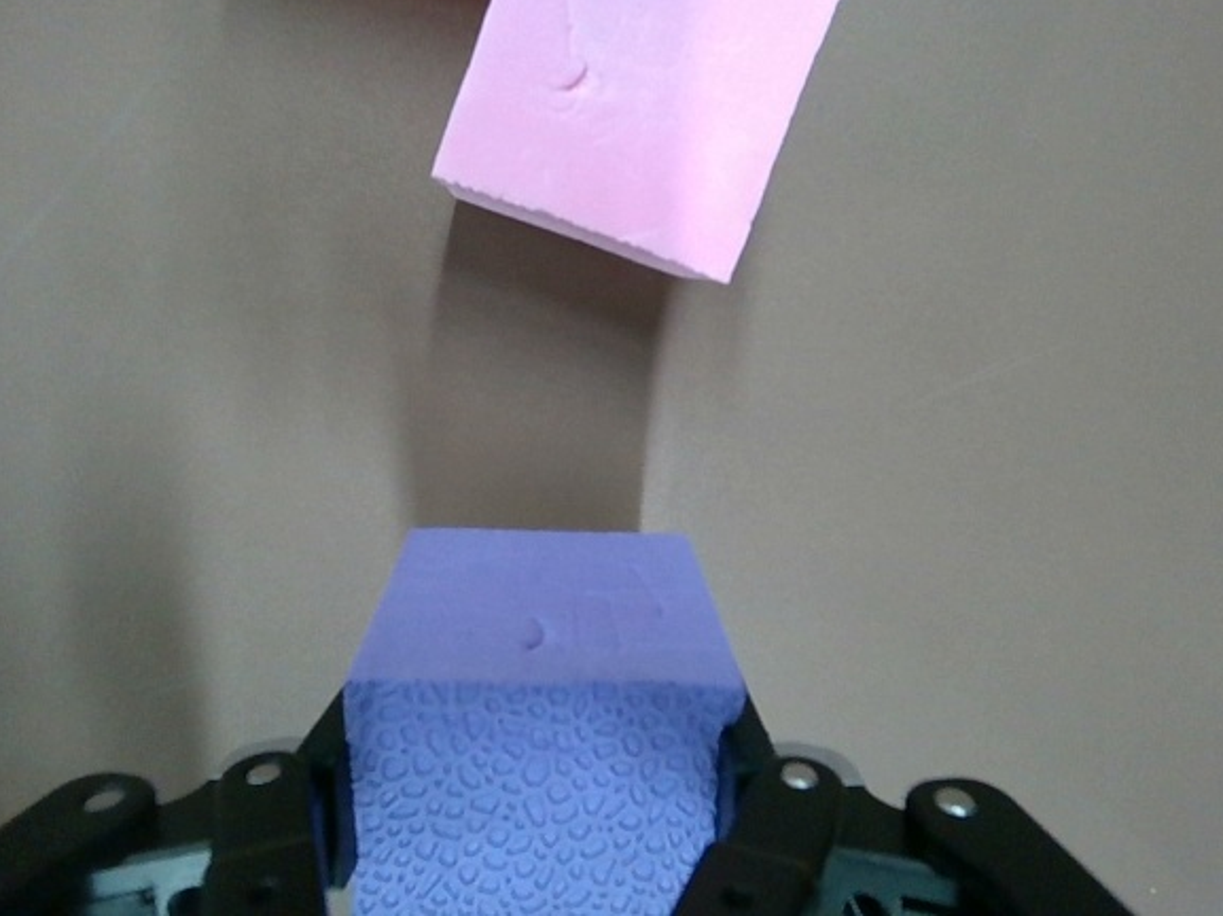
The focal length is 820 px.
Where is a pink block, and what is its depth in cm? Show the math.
Location: (651, 34)
Edges: (486, 14), (788, 120)
Size in the image = sqrt((788 - 486)**2 + (120 - 14)**2) = 320 px
Actual size ~ 5.8 cm
Depth = focal length * actual size / size in the image = 820 * 5.8 / 320 = 14.9 cm
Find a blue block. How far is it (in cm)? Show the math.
Location: (543, 692)
Edges: (348, 723), (730, 723)
Size in the image = 730 - 348 = 382 px
Actual size ~ 6.0 cm
Depth = focal length * actual size / size in the image = 820 * 6.0 / 382 = 12.9 cm
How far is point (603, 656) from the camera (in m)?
0.142
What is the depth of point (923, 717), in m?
0.249
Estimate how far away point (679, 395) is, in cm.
22.3
